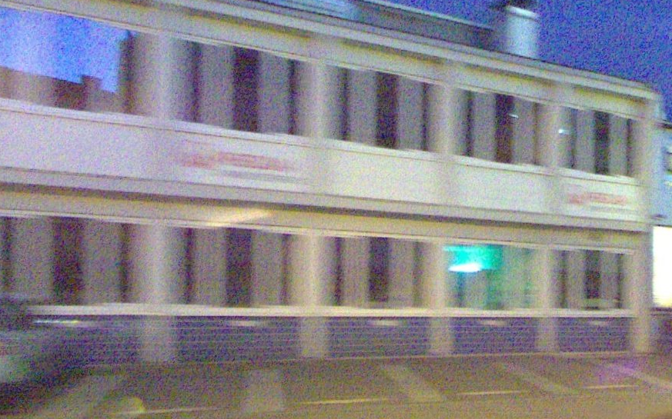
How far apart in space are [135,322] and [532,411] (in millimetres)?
7594

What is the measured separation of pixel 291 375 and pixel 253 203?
3600mm

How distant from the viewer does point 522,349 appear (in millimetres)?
17507

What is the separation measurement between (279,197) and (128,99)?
3.83 m

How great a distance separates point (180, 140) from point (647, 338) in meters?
12.5

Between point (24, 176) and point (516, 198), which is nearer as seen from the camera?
point (24, 176)

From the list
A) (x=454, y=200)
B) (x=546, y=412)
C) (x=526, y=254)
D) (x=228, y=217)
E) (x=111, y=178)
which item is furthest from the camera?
(x=526, y=254)

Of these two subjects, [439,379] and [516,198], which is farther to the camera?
[516,198]

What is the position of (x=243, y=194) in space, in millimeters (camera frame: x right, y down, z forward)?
(-1707, -244, 15124)

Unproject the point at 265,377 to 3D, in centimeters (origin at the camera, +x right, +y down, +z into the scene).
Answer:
(-120, 280, 1327)

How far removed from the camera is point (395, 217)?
54.5 feet

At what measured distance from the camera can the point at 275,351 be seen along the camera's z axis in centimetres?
1539

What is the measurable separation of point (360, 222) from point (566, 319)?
5.96m

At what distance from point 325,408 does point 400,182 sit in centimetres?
678

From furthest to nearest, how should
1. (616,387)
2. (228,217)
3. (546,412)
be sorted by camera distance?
(228,217), (616,387), (546,412)

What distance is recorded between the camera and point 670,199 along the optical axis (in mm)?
30634

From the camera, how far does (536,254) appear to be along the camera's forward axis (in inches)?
726

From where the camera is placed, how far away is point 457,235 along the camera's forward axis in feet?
56.3

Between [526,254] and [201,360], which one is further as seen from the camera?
[526,254]

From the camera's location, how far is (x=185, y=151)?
14905 millimetres

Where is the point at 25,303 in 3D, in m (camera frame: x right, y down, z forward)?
(-4.29, 1.31, 11.49)

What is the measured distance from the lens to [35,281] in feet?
46.2

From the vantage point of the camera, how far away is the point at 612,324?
18.6 meters
